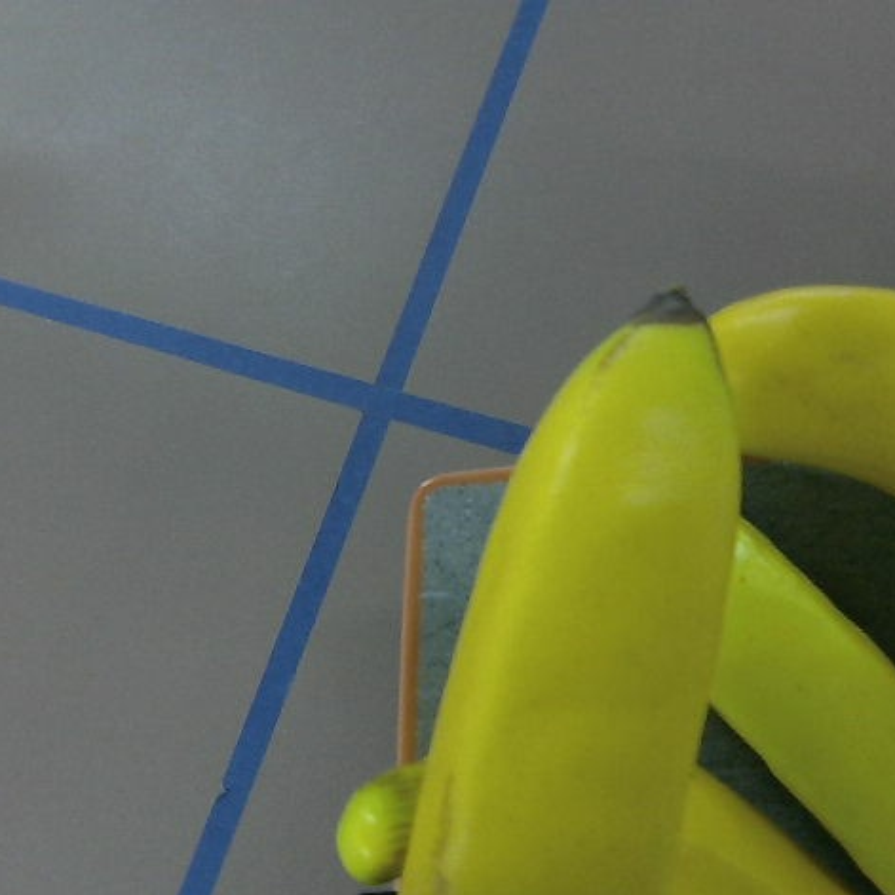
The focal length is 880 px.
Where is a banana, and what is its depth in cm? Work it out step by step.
Pixel: (572, 707)
Edge pixels: (475, 589), (718, 639)
Size in the image = sqrt((718 - 475)^2 + (639 - 589)^2) = 248 px
True size ≈ 3.1 cm
Depth = focal length * true size / size in the image = 880 * 3.1 / 248 = 11.0 cm
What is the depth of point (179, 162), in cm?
34.2
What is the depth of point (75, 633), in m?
0.300
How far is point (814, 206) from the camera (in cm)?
28.1
